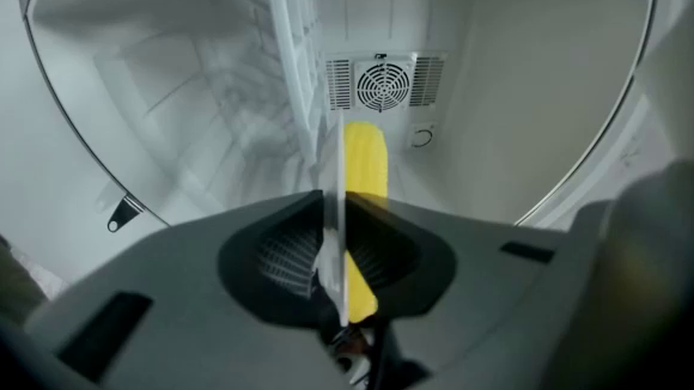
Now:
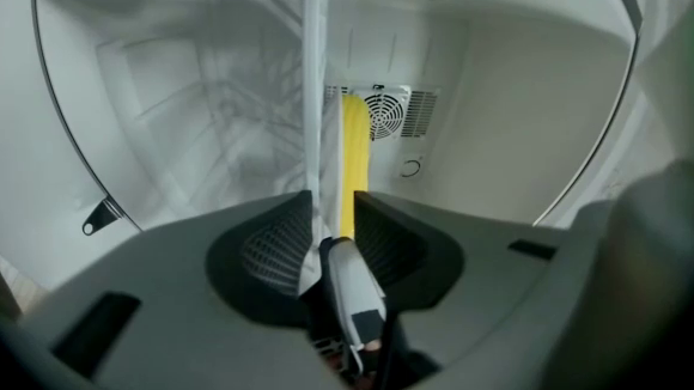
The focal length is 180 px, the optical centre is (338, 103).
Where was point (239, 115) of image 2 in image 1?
[246, 100]
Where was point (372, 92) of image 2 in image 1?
[374, 62]
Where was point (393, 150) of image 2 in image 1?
[402, 120]
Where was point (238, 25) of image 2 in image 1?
[230, 11]
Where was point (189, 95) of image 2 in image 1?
[192, 87]
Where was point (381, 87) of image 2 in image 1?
[383, 56]
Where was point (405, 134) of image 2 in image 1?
[413, 103]
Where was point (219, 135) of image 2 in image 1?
[228, 122]
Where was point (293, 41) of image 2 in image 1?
hidden
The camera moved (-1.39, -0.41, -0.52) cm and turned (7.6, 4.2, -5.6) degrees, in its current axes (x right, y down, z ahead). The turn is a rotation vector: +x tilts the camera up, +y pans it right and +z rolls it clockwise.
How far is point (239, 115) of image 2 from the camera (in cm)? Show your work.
Match in image 1: (246, 100)
Lens distortion: too large to triangulate
Depth by eye ≈ 28.1 cm
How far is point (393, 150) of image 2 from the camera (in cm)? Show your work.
Match in image 1: (402, 120)
Lens distortion: small
Without the rotation = (402, 120) rotated by (-7.6, -4.2, 5.6) degrees = (386, 149)
Parallax in x = 386 - 393 = -7 px, too small to triangulate
Depth by eye ≈ 32.4 cm
